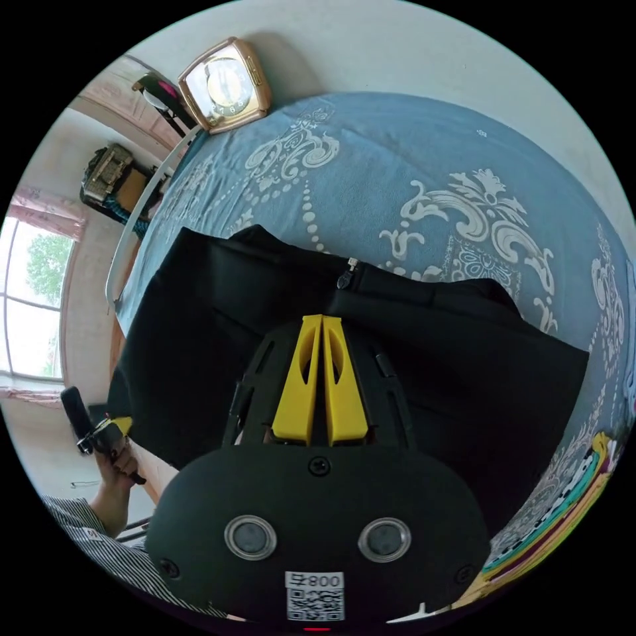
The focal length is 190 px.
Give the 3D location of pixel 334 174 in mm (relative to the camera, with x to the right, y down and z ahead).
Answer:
(26, -266, 270)

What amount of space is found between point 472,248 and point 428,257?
71mm

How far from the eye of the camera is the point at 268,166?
0.33m

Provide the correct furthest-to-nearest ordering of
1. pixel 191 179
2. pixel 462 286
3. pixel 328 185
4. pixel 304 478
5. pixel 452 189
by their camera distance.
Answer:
pixel 191 179, pixel 328 185, pixel 452 189, pixel 462 286, pixel 304 478

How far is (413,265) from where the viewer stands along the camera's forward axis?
219 mm

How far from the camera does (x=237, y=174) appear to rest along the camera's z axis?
0.37 meters

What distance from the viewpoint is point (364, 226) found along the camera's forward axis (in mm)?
245

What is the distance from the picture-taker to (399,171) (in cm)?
23.0

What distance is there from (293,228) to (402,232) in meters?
0.17

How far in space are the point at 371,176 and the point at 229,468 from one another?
37.2 centimetres

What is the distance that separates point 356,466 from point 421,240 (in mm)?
265

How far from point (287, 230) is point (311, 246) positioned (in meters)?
0.06

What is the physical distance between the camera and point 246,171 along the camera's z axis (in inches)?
14.03

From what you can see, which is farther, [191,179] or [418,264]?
[191,179]

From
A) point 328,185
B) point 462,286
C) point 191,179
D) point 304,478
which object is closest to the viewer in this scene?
point 304,478

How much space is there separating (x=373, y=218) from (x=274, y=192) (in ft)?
0.70

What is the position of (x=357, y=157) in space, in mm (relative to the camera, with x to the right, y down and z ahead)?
(68, -305, 258)

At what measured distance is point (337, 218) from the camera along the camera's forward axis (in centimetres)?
26.0

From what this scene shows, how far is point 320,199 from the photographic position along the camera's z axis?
27.4cm

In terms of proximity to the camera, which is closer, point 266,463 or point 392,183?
point 266,463

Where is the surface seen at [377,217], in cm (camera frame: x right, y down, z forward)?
(8.3, -15.4, 24.0)

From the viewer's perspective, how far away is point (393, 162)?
0.23 metres
